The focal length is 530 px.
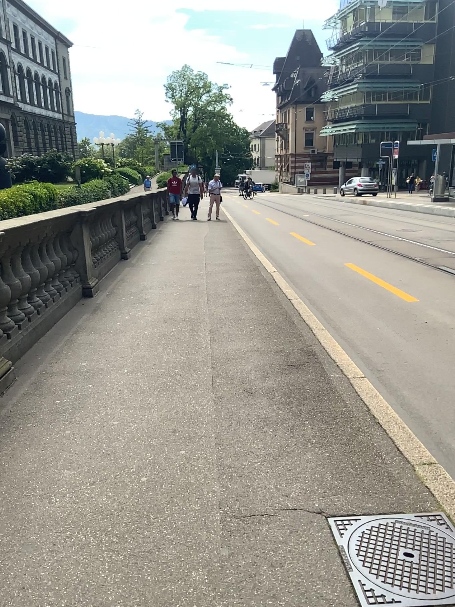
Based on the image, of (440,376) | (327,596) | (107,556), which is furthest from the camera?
(440,376)

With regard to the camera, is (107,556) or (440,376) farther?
(440,376)

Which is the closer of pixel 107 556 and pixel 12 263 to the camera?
pixel 107 556

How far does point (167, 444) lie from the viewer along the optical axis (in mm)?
2934

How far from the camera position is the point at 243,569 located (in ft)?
6.58

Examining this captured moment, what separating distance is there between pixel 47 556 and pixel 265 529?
34.2 inches

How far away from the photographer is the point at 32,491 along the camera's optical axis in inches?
97.7

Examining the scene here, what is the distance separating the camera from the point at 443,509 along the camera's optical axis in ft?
7.82

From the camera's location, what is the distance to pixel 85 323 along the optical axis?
492cm

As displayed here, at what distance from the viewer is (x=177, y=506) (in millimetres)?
2379

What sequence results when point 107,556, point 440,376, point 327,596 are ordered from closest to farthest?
1. point 327,596
2. point 107,556
3. point 440,376

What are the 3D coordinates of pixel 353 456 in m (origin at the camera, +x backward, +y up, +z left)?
(-2.83, -0.81, -0.67)

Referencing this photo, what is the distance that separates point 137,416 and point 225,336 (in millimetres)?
1682

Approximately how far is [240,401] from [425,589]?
175 cm

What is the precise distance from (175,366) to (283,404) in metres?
1.00

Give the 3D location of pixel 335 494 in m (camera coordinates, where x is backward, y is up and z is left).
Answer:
(-2.48, -0.89, -0.50)

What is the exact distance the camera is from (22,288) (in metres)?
4.37

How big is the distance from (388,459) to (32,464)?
6.04 ft

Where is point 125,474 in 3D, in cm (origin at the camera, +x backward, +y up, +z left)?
(-263, -84, 50)

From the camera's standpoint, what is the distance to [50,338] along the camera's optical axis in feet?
14.7

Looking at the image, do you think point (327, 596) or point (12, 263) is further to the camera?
point (12, 263)

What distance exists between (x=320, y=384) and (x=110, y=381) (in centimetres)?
150

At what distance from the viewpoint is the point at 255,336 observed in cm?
484
